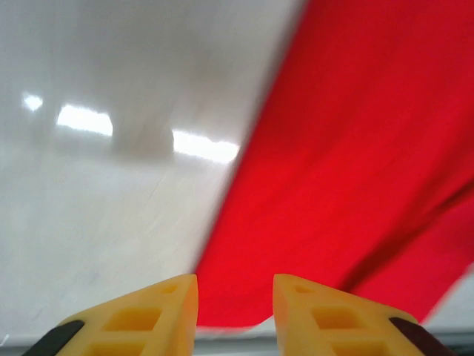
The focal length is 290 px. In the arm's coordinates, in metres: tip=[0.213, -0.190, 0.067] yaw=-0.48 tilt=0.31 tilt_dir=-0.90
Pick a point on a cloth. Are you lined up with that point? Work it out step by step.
Cloth: pixel (355, 148)
Spot straight below the gripper: (203, 199)
Gap right in the image: about 0.074 m
Gap up in the image: about 0.017 m
Image right, in the arm's axes = (cos(yaw), sin(yaw)) = (cos(-0.48), sin(-0.48)) = (0.887, -0.462)
Image up, in the arm's axes = (-sin(yaw), cos(yaw)) = (0.462, 0.887)
Move = gap right * image right + gap up * image up = 0.074 * (0.887, -0.462) + 0.017 * (0.462, 0.887) = (0.073, -0.019) m
Goal = tip + move = (0.213, -0.190) + (0.073, -0.019) = (0.286, -0.209) m
Length of the move = sqrt(0.073^2 + (-0.019)^2) = 0.075 m
Lined up (within 0.02 m)? 0.075 >= 0.02, so no
